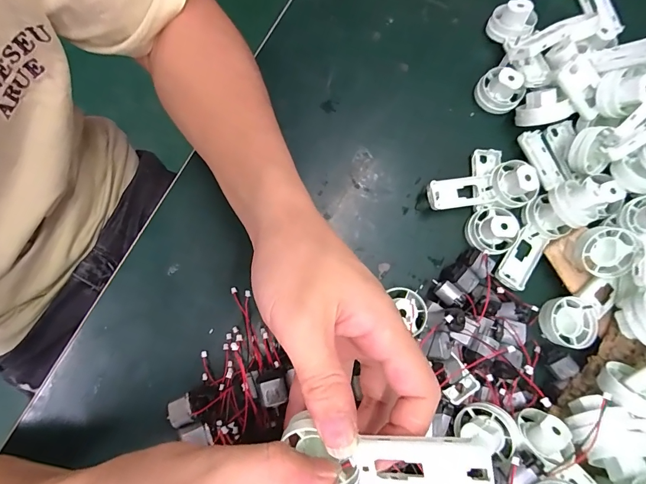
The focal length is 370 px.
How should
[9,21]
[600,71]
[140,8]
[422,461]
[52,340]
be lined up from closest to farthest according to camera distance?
[422,461] < [9,21] < [140,8] < [600,71] < [52,340]

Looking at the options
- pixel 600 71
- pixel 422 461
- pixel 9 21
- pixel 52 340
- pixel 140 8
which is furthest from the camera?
pixel 52 340

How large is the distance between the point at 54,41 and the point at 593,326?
455 mm

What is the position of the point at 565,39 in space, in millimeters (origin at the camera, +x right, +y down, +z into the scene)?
(209, -177, 346)

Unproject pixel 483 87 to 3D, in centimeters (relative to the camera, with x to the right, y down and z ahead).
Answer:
(14.6, -14.3, 35.7)

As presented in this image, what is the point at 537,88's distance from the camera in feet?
1.139

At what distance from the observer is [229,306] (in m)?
0.290

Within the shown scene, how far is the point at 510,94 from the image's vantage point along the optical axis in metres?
0.351

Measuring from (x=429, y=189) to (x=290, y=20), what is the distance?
206mm

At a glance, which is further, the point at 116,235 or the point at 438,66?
the point at 116,235

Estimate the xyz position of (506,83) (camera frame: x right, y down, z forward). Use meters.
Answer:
(0.161, -0.141, 0.347)

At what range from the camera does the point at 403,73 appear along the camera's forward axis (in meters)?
0.358

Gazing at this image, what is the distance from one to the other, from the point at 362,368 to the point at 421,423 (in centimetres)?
4.4

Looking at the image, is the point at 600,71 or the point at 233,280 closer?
the point at 233,280

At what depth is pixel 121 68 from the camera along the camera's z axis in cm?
99.4

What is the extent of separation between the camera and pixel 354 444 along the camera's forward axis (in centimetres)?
16.0

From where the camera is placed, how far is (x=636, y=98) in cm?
31.9

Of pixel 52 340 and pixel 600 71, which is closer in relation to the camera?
pixel 600 71

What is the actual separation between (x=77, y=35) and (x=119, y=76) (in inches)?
36.84

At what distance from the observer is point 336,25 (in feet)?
1.167

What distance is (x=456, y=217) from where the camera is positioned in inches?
13.33

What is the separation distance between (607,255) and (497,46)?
21.6cm

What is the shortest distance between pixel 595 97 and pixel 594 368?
8.84 inches
